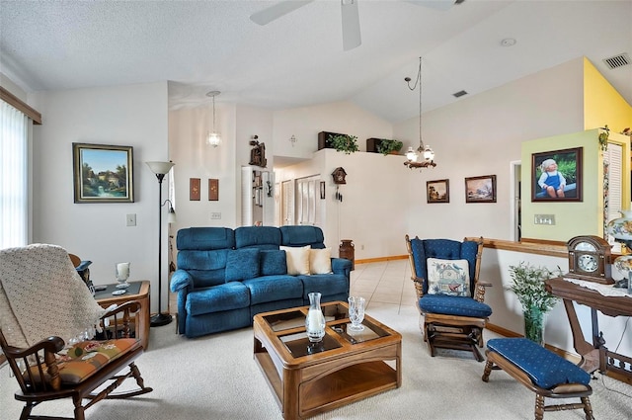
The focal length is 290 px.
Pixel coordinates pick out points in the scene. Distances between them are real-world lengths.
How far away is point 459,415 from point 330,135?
5.90 m

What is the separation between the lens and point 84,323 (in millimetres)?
2062

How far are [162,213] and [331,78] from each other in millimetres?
3269

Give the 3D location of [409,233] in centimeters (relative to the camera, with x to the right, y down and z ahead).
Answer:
(243, 62, 761)

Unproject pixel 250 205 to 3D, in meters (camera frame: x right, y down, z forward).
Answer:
(-1.27, -0.10, 5.68)

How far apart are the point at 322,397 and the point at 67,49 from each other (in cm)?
342

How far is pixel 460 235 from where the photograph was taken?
21.0 feet

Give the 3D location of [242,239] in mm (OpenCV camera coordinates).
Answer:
(-942, 379, 3746)

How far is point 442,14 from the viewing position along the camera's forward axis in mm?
3578

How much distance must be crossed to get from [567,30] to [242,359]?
5820 millimetres

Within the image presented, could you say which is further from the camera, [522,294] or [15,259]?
[522,294]

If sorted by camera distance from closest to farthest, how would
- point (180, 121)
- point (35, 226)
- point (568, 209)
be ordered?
point (35, 226), point (568, 209), point (180, 121)

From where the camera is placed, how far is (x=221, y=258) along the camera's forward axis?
11.5 feet

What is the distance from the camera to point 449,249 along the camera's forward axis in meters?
3.24

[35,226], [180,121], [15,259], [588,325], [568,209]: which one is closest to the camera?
[15,259]

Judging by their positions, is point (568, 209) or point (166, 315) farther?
point (568, 209)

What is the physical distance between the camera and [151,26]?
2400 mm

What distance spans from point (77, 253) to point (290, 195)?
5321 mm

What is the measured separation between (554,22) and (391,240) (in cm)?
494

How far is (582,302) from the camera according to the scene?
6.57ft

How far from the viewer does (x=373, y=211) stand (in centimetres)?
719

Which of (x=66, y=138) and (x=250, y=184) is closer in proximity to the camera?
(x=66, y=138)

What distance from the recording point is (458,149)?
641 cm
